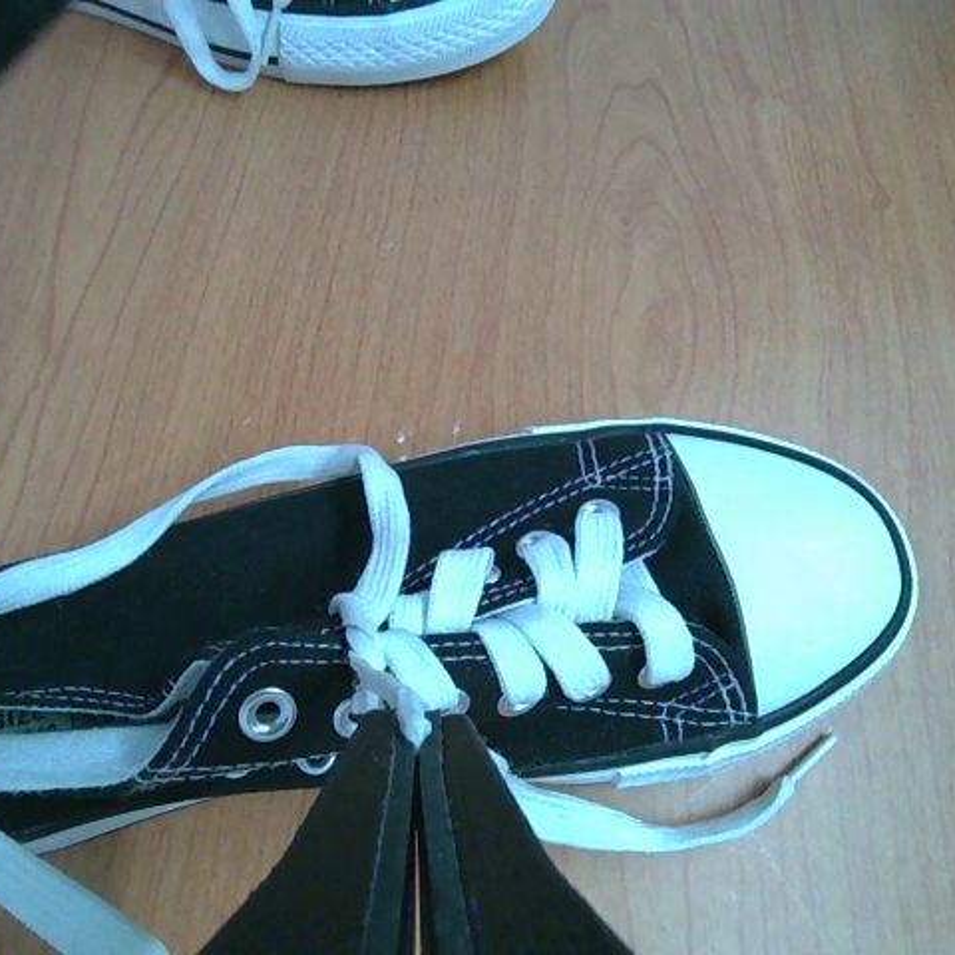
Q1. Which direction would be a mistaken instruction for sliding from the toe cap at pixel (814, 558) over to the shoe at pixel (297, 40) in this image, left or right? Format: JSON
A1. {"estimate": "right"}

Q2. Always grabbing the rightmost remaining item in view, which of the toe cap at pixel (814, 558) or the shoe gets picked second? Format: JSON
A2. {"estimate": "the shoe"}

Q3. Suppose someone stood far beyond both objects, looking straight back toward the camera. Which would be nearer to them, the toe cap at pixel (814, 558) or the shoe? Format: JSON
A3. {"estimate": "the shoe"}

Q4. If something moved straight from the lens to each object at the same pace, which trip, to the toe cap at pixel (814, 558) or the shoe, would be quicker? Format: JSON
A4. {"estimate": "the toe cap"}

